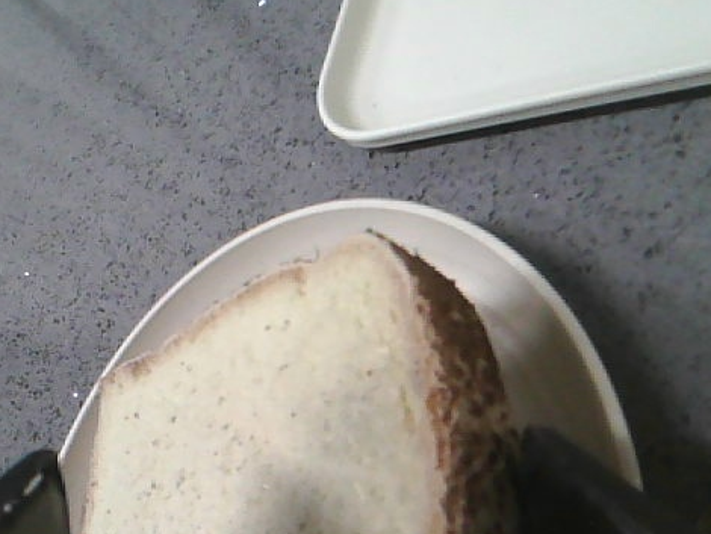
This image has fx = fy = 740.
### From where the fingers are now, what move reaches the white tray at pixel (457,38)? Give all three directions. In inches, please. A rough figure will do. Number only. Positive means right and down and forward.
(2, -2, 7)

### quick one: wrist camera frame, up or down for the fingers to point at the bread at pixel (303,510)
down

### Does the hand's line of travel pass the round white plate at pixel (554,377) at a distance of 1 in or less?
no

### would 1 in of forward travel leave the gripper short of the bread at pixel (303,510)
no

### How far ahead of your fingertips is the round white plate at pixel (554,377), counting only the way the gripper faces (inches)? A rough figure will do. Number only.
2

